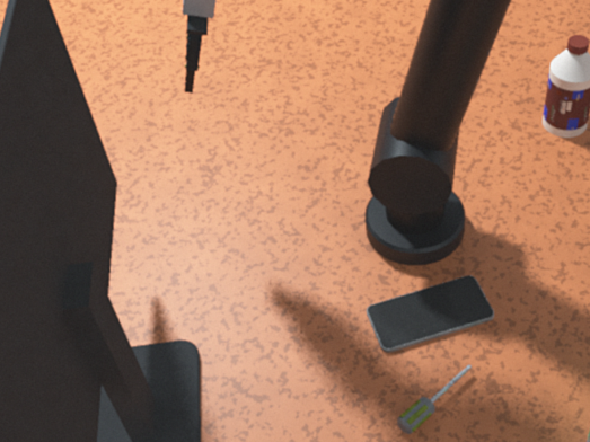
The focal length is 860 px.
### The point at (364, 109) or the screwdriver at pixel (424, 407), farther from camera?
The point at (364, 109).

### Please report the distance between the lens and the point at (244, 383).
Approx. 1073 millimeters.

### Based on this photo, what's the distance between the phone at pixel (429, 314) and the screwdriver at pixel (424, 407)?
Approx. 145 millimeters.

